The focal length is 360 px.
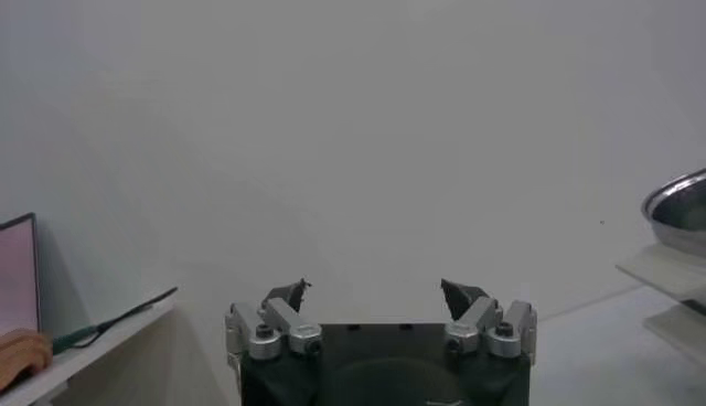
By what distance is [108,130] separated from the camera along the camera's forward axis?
2.042 ft

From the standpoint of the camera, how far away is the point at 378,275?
643mm

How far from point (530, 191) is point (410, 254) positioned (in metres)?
0.228

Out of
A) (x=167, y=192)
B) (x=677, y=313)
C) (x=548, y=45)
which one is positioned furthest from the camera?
(x=167, y=192)

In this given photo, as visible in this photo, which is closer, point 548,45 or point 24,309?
point 548,45

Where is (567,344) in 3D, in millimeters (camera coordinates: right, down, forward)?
(323, 212, 545)

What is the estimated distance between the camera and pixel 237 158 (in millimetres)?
620

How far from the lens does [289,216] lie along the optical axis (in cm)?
63.2

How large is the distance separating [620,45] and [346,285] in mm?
597

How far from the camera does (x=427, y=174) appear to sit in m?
0.614

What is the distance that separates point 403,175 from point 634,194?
15.59 inches

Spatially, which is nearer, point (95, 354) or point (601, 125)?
point (95, 354)

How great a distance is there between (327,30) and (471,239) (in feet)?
1.394

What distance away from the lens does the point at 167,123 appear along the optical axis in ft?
2.020

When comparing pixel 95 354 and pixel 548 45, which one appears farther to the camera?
pixel 548 45

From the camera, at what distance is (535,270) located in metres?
0.633

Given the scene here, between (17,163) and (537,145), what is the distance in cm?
91.0

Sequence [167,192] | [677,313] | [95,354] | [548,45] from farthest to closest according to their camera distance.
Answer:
[167,192] > [548,45] > [95,354] > [677,313]

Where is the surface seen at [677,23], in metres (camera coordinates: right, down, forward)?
(0.508, -0.284, 0.567)

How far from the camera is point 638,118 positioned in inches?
23.30

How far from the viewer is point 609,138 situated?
23.53 inches

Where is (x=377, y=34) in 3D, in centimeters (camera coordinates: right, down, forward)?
(3.7, -27.4, 58.4)

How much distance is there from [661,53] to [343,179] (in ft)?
1.799
